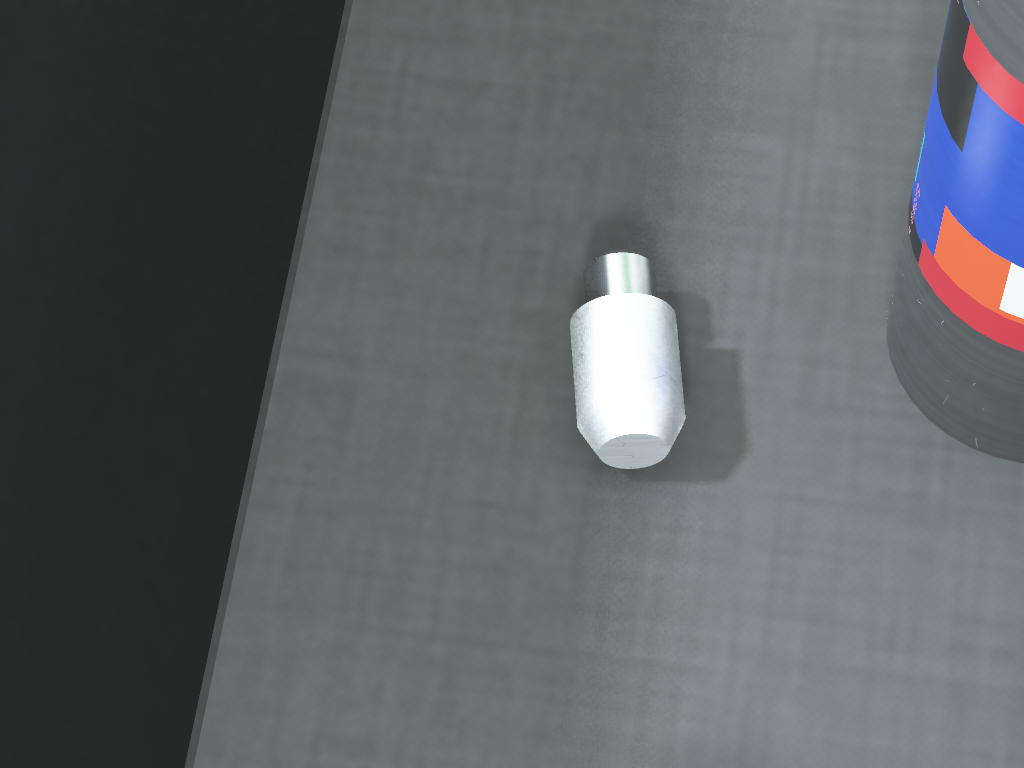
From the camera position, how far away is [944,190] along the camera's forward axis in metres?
0.557

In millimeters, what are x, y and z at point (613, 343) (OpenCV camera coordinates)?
(20, -8, 597)

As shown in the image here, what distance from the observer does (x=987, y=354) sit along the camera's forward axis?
0.581 meters

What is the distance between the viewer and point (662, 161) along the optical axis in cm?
64.5

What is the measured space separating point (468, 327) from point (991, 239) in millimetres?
120

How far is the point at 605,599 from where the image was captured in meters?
0.592

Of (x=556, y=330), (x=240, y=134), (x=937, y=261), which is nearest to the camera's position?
(x=937, y=261)

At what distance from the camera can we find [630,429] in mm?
590

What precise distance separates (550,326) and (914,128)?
0.093m

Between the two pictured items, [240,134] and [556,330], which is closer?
[556,330]

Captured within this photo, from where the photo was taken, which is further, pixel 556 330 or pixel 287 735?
pixel 556 330

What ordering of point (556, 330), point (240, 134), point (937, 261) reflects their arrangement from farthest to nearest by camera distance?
point (240, 134) → point (556, 330) → point (937, 261)

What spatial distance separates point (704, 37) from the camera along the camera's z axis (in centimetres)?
66.2

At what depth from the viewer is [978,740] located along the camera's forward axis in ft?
1.892

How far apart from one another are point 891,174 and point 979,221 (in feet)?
0.309

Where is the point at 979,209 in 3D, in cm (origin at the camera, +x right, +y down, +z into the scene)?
(8.4, -3.1, 54.8)

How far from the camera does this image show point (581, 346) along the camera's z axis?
0.602 meters

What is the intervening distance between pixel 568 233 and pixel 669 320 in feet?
0.135

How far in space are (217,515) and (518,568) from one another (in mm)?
361

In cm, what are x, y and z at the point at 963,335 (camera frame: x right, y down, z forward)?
(8.6, -0.9, 58.1)

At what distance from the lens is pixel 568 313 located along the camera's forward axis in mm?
625

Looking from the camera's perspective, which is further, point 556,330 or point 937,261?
point 556,330

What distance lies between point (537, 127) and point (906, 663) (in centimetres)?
14.4
